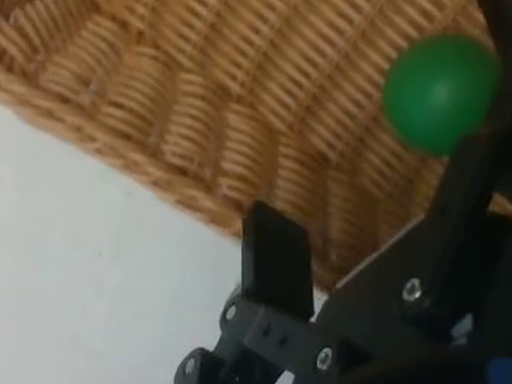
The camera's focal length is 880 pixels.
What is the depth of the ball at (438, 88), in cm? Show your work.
Physical span ≈ 4.5 cm
Opposite edges: (411, 149), (463, 35)
Span in the image = √((463 − 411)² + (149 − 35)²) = 125 px
Depth = focal length × physical span ÷ span in the image = 880 × 4.5 ÷ 125 = 31.7 cm
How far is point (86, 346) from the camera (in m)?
0.436
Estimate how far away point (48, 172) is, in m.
0.391
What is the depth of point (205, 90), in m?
0.350
